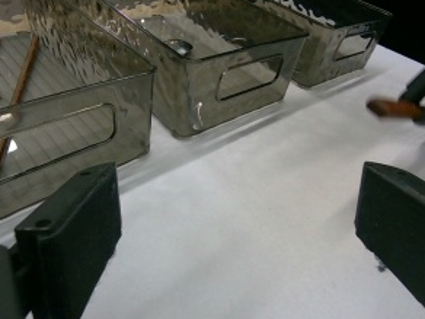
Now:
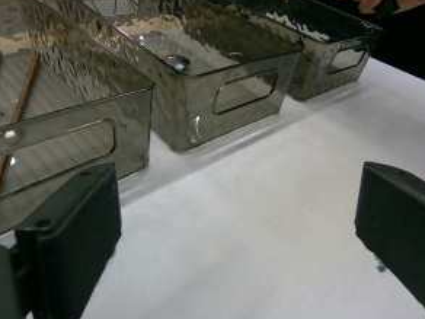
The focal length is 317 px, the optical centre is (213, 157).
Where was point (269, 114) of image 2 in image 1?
[273, 101]
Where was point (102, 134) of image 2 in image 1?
[102, 119]
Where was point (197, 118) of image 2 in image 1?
[199, 104]
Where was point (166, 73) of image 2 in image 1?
[168, 57]
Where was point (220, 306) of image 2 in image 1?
[221, 295]
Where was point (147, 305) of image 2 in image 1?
[147, 292]
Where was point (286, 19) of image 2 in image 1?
[291, 3]
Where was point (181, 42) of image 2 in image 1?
[183, 27]
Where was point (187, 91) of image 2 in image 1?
[189, 75]
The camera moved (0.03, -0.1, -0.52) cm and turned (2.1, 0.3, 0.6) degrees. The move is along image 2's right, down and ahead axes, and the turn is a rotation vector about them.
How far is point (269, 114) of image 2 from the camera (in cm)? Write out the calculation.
Match in image 1: (273, 101)
Lens distortion: small
Without the rotation = (273, 101) rotated by (-2.1, -0.3, -0.6) degrees = (270, 112)
Disparity in y = 112 - 114 = -2 px, too small to triangulate
Depth by eye ≈ 35.2 cm
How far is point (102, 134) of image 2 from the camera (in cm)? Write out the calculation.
Match in image 1: (102, 119)
Lens distortion: small
Without the rotation = (102, 119) rotated by (-2.1, -0.3, -0.6) degrees = (100, 132)
Disparity in x = 100 - 102 = -2 px, too small to triangulate
Depth by eye ≈ 28.4 cm
